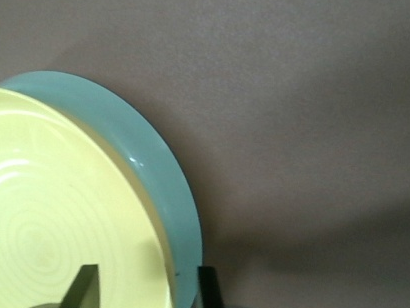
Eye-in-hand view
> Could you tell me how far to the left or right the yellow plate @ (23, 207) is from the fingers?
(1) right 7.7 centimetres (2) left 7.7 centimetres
(2) left 7.7 centimetres
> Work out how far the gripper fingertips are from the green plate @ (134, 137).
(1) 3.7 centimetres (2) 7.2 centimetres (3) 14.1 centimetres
(2) 7.2 centimetres
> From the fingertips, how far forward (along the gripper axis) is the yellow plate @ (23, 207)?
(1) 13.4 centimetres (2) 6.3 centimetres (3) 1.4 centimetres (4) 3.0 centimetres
(2) 6.3 centimetres
